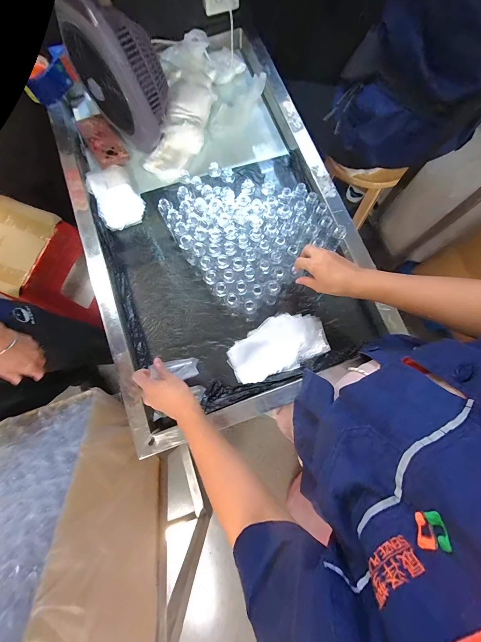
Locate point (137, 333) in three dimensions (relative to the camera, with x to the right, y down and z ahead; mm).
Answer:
(-234, 29, 603)

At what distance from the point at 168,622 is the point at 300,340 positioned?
76.6 cm

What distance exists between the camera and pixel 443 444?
20.4 centimetres

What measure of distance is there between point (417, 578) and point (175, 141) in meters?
0.848

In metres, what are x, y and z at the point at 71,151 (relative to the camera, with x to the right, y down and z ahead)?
(-0.438, -0.439, 0.694)

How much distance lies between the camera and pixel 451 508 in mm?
173

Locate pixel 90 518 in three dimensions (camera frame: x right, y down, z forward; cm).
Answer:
(-26.2, 34.6, 46.7)

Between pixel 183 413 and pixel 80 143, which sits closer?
pixel 183 413

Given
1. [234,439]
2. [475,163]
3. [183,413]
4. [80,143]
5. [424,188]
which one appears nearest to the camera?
[183,413]

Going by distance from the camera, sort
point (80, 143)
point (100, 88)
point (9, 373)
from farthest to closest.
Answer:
point (80, 143) > point (100, 88) > point (9, 373)

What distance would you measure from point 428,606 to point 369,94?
0.761m

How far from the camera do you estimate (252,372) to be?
0.578 meters

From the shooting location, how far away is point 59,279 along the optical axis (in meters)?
0.948

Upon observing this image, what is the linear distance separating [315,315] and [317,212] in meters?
0.226

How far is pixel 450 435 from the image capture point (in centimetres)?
20.6

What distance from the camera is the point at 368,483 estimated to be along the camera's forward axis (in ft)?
0.696

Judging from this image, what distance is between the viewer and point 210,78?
2.339 feet

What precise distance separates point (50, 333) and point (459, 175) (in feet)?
4.408

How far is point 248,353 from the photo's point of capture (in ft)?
1.916

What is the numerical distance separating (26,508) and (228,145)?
934mm

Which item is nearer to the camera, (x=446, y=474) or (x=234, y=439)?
(x=446, y=474)

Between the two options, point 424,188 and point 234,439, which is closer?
point 424,188

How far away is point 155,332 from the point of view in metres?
0.619
